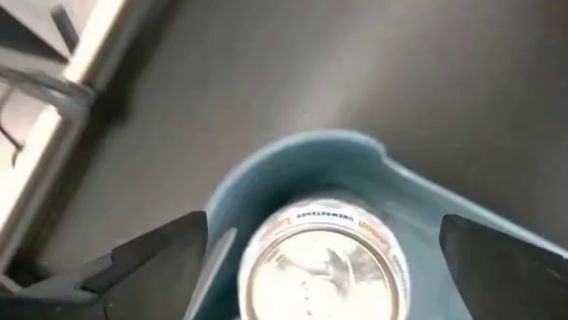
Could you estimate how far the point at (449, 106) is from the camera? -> 0.22 m
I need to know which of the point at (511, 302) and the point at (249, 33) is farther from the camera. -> the point at (249, 33)
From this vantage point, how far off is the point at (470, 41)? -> 0.21 m
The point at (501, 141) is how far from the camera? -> 0.21 m
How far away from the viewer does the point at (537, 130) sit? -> 0.21 m
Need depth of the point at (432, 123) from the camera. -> 0.22 m
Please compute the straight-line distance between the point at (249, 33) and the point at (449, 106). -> 0.14 m
